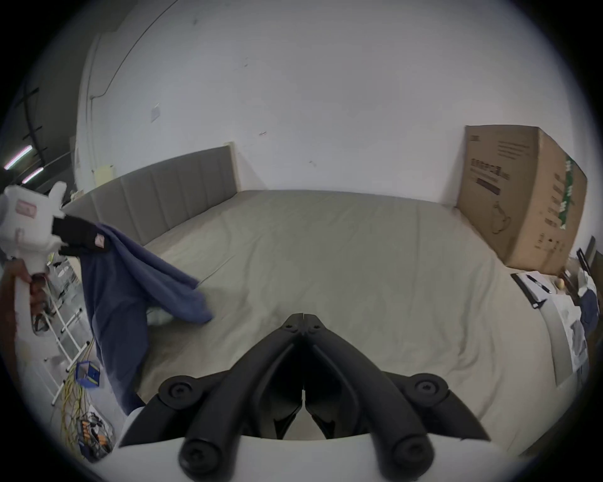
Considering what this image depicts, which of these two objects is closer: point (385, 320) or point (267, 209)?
point (385, 320)

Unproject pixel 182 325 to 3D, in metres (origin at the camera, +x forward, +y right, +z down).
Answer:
(0.300, -0.254, 0.181)

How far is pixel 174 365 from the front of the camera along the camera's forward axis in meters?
0.220

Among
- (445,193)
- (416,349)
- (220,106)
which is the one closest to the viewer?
(416,349)

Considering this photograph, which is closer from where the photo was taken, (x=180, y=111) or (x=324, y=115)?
(x=324, y=115)

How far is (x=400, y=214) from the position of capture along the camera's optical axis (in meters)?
0.703

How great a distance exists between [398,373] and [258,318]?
272 mm

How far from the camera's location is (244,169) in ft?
3.962

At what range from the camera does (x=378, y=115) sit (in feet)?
2.481

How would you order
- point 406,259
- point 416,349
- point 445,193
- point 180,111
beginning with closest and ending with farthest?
point 416,349
point 406,259
point 445,193
point 180,111

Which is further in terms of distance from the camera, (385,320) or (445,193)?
(445,193)

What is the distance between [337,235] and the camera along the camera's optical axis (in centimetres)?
57.9

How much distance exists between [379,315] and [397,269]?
158 millimetres

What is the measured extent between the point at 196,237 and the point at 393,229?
758 millimetres

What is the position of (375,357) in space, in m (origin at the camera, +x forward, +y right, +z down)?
(0.237, 0.121, 0.190)

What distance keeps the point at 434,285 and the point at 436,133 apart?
874 mm

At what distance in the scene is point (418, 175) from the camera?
0.836m

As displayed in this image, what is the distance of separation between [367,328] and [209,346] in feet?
0.968

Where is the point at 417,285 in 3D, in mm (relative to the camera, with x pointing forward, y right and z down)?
(356, 274, 105)

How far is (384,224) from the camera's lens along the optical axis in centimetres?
62.7

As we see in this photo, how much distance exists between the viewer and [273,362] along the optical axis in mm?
64

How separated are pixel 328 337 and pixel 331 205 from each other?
31.28 inches

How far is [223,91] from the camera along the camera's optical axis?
92.2 cm
